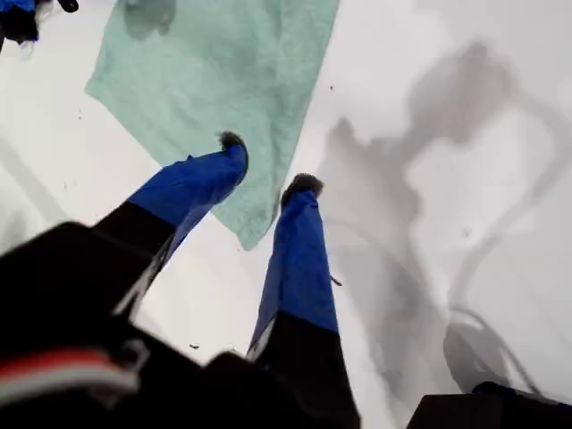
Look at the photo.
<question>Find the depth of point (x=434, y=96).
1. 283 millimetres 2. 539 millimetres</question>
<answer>1.</answer>
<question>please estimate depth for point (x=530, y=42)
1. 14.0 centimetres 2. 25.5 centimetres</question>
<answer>2.</answer>
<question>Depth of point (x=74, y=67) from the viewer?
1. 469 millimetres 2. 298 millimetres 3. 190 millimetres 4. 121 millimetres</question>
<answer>1.</answer>
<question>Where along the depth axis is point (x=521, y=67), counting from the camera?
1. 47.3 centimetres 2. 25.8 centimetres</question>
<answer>2.</answer>
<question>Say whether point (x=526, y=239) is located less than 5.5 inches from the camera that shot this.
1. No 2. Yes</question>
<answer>1.</answer>
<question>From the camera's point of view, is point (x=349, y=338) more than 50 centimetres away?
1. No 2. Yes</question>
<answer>1.</answer>
